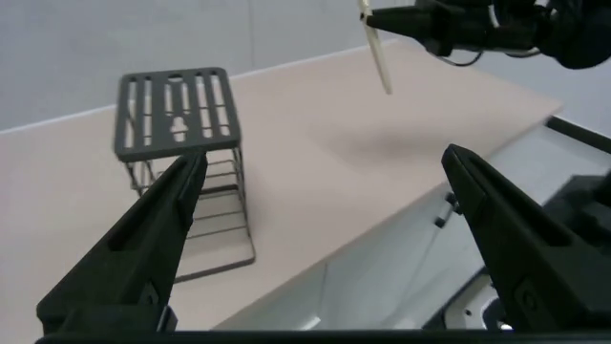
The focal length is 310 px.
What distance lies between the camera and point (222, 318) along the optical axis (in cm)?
35.2

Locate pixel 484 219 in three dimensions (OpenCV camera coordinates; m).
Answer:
(0.059, 0.013, 0.101)

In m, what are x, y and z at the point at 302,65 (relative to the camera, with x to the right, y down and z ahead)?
(-0.002, -0.340, 0.940)

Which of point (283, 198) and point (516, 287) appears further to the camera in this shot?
point (283, 198)

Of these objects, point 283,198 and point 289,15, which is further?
point 289,15

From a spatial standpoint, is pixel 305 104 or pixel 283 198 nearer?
pixel 283 198

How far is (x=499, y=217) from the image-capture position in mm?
93

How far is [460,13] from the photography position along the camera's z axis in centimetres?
34.4

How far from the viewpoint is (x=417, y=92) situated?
0.863 m

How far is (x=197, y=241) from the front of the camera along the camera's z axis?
0.425 metres

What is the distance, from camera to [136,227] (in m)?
0.089

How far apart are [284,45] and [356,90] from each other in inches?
10.20

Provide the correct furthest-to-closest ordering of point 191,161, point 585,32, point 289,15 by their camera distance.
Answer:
point 289,15 > point 585,32 > point 191,161

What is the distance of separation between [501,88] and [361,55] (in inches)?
17.57

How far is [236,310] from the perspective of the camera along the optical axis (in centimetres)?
36.0

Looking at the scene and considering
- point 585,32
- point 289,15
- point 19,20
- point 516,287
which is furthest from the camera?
point 289,15

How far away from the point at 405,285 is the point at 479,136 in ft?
1.517

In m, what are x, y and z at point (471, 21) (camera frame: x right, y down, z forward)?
(0.191, -0.178, 0.351)

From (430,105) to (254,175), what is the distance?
0.527 metres

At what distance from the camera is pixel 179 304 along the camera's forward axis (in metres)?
0.361

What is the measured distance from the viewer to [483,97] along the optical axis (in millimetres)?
880

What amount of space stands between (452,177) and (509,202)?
28 millimetres

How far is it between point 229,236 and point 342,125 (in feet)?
1.198
